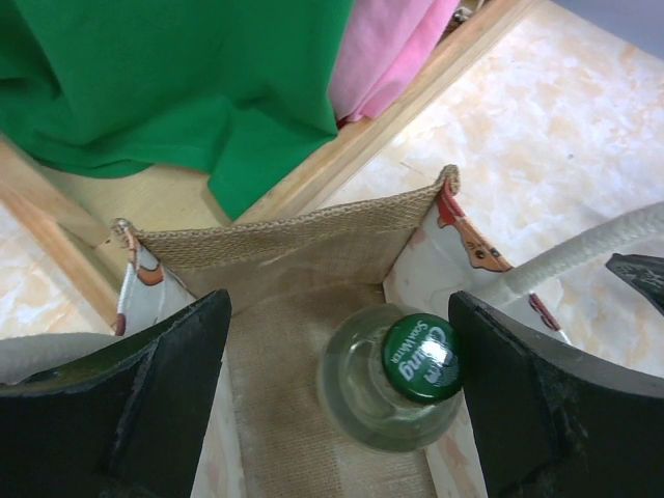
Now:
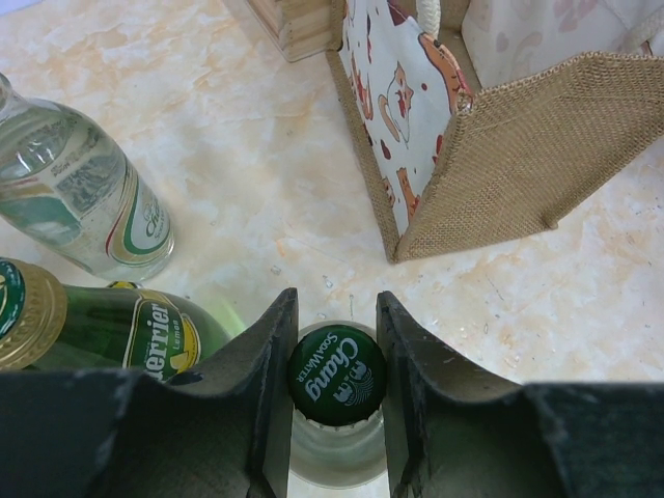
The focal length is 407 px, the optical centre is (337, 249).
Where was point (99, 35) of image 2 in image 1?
out of view
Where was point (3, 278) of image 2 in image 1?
moved
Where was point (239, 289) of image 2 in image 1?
out of view
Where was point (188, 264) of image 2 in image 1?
out of view
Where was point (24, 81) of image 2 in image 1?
out of view
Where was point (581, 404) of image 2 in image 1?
on the gripper
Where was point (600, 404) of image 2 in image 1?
on the gripper
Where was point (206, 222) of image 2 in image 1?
out of view
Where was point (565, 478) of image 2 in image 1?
on the gripper
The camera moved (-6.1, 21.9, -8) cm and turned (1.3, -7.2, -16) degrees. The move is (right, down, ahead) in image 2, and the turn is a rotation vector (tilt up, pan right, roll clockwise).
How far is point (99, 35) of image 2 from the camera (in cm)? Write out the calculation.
Same point in image 1: out of view, so can't triangulate
Depth ≈ 37.5 cm
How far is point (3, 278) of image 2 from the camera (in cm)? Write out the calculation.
Same point in image 1: it moved, so can't triangulate
Depth ≈ 9.4 cm
